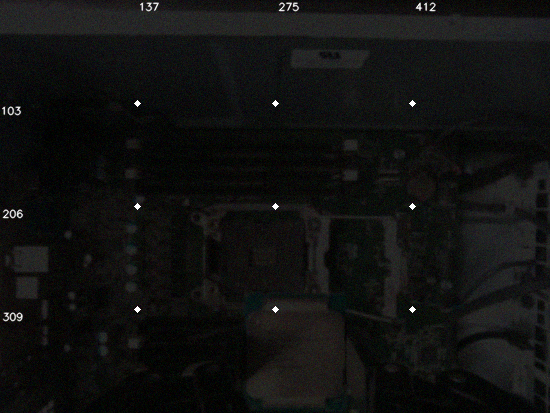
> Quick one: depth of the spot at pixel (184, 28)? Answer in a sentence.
I'd estimate 0.098 m.
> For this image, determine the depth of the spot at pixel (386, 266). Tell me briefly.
0.250 m from the camera.
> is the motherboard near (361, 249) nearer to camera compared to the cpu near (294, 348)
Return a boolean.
false
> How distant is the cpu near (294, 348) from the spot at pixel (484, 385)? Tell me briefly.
Around 0.070 m, point to point.
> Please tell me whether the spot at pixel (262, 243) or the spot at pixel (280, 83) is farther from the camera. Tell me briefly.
Looks like the spot at pixel (262, 243).
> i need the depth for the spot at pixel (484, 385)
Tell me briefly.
About 0.097 m.
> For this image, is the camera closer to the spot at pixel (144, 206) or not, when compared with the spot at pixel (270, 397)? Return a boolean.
false
